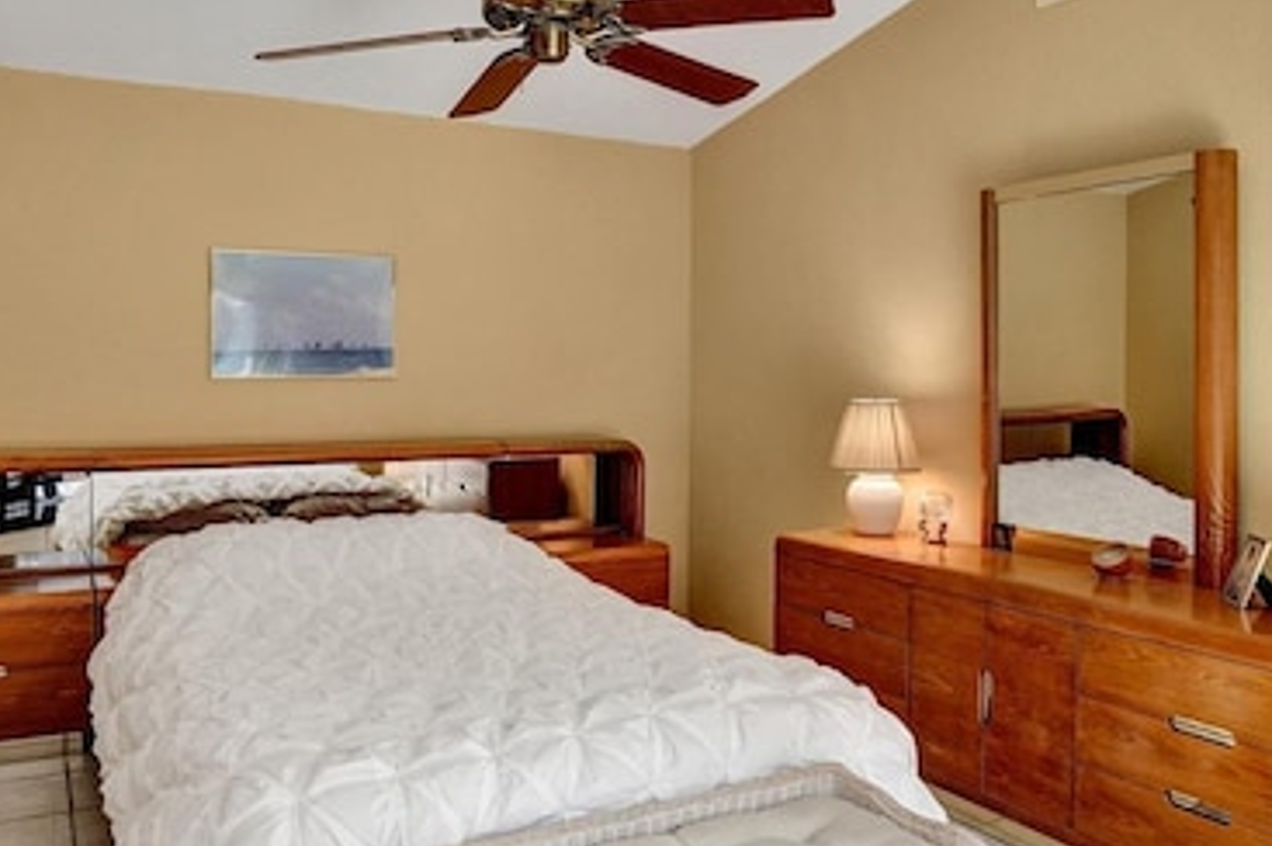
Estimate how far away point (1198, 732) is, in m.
2.653
